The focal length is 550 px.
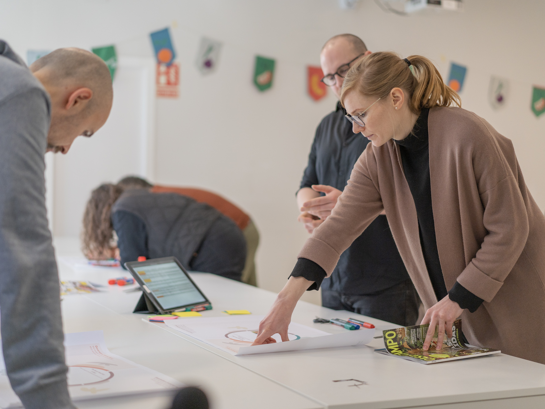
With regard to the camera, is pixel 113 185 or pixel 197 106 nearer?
pixel 113 185

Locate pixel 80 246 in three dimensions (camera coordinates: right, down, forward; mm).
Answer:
(-1037, 229, 2964)

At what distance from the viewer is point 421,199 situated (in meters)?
1.39

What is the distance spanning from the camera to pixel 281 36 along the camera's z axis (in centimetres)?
420

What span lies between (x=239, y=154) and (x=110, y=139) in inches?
37.4

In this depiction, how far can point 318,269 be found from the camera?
139 centimetres

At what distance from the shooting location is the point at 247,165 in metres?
4.20

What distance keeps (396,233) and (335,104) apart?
3.14 metres

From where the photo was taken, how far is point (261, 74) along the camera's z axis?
4.16m

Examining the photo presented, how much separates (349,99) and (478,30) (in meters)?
4.06

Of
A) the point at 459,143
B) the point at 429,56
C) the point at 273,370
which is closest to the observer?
the point at 273,370

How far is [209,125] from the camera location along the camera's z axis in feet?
13.3

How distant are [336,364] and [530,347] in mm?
511

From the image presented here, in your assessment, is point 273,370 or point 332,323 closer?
point 273,370

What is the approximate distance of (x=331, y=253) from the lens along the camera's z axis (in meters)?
1.41

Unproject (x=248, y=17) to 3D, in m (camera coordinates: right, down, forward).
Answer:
(-0.18, -1.39, 4.10)

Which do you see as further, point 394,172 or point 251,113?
point 251,113

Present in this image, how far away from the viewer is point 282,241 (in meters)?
4.31

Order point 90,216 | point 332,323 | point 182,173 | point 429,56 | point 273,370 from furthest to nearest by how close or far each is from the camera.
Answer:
1. point 429,56
2. point 182,173
3. point 90,216
4. point 332,323
5. point 273,370

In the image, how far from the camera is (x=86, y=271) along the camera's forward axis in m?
2.44

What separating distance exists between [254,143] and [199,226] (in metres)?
1.81

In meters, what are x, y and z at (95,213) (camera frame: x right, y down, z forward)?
(-0.82, 0.04, 2.54)

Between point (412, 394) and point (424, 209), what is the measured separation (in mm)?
562
